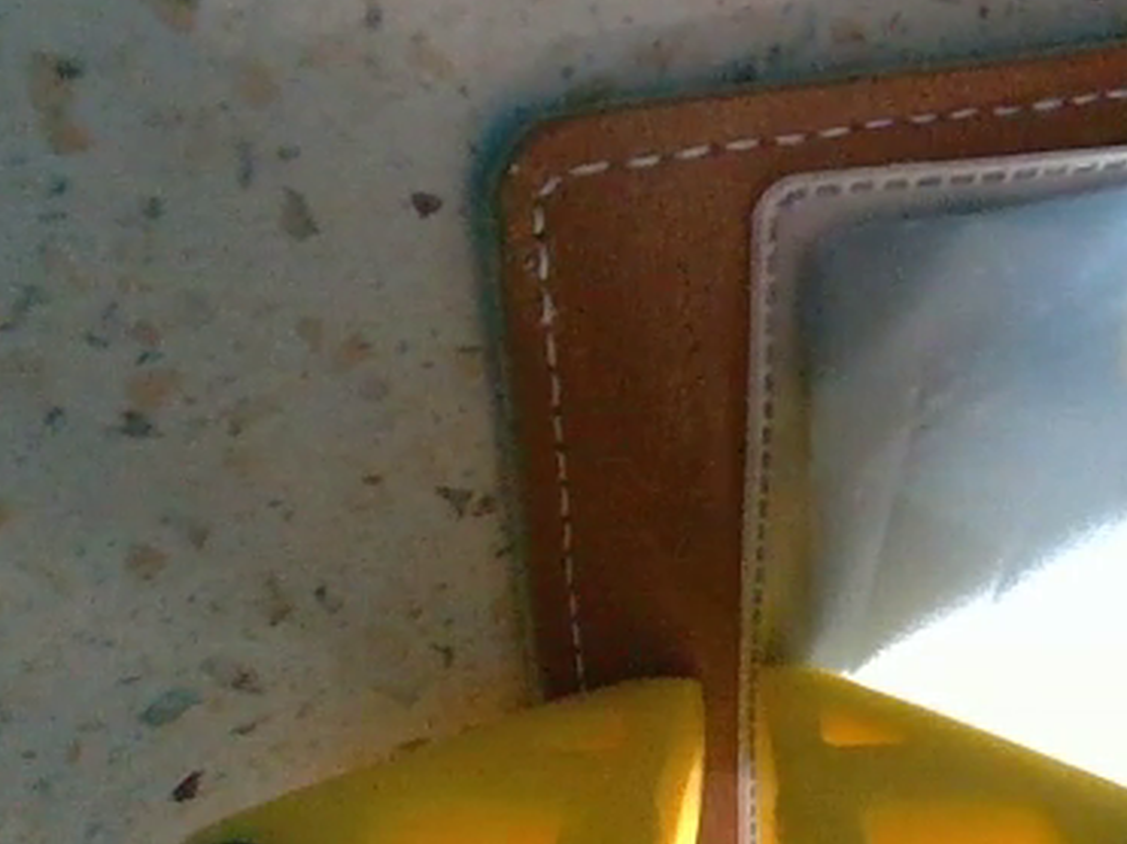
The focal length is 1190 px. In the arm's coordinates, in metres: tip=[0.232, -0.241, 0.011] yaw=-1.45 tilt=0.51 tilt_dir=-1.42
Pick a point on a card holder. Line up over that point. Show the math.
Card holder: pixel (630, 323)
Going straight down, the gripper lands at: (717, 723)
Error right in the picture ≈ -0.006 m
Error up in the picture ≈ 0.037 m
Picture right, in the arm's axes = (cos(yaw), sin(yaw)) = (cos(-1.45), sin(-1.45)) = (0.121, -0.993)
Picture up, in the arm's axes = (-sin(yaw), cos(yaw)) = (0.993, 0.121)
Move = error right · picture right + error up · picture up = -0.006 · (0.121, -0.993) + 0.037 · (0.993, 0.121) = (0.036, 0.010) m
Goal = tip + move = (0.232, -0.241) + (0.036, 0.010) = (0.268, -0.231) m
Length of the move = √(0.036² + 0.010²) = 0.037 m
Lined up to begin with (within 0.02 m)? 0.037 ≥ 0.02, so no
